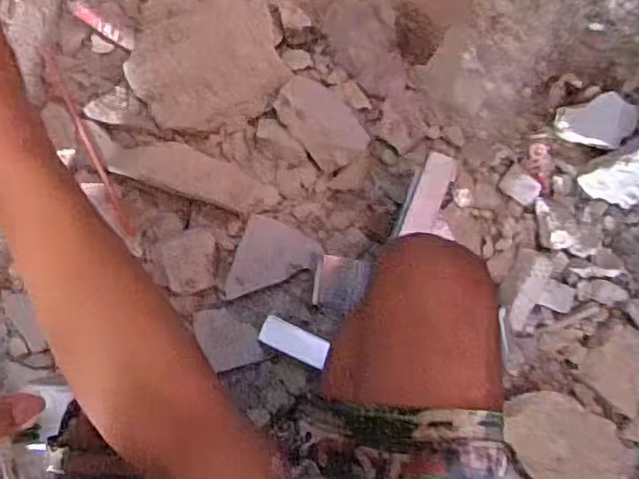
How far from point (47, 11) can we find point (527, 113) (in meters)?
0.646

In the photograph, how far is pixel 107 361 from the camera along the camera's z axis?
351 mm

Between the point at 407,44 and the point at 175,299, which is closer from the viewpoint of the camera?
the point at 175,299

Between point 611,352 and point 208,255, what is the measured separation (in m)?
0.530

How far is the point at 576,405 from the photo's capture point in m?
0.782

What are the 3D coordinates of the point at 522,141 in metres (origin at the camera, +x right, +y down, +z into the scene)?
(0.270, -0.131, 0.854)

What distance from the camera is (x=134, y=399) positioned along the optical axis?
1.166ft

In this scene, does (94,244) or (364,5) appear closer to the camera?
(94,244)

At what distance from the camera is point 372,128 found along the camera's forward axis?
81.0 centimetres

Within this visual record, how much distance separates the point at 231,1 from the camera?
77.5 centimetres

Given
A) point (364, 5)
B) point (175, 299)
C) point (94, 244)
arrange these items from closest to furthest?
point (94, 244) < point (175, 299) < point (364, 5)

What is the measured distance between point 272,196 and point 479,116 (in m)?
0.300

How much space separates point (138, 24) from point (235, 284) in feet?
1.197

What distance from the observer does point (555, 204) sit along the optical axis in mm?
825

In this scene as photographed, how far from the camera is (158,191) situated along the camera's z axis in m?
0.808

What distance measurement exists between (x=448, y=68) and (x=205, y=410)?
0.664 metres

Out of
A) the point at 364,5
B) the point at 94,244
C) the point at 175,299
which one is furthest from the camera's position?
the point at 364,5

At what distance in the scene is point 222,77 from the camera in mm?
782

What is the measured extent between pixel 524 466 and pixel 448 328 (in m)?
0.406

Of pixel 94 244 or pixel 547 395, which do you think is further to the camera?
pixel 547 395

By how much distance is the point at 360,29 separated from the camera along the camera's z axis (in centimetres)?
82.7

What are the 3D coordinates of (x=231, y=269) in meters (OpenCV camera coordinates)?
(-0.113, 0.038, 0.793)

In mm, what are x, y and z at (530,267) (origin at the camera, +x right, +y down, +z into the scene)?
(262, 36, 795)
